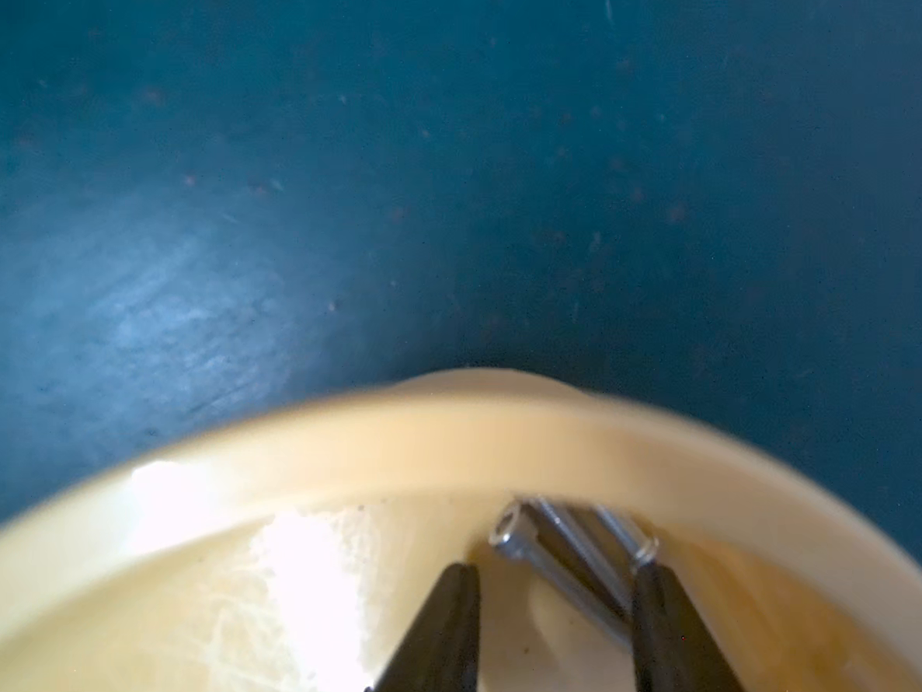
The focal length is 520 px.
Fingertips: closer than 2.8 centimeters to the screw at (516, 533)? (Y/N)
Y

